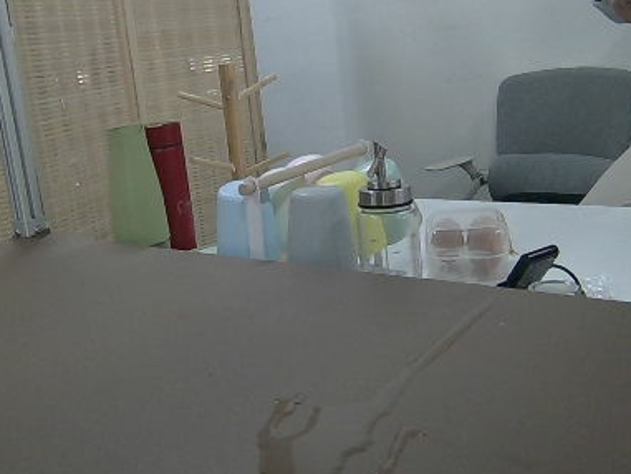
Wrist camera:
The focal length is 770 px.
How much distance separates the camera from the point at (78, 290)?
A. 18 inches B. 29 inches
B
Order the point at (181, 176) and the point at (499, 305) by distance to the camera: which is closest?
A. the point at (499, 305) B. the point at (181, 176)
A
what is distance of the point at (608, 186) to the camera
A. 55 inches B. 28 inches
A
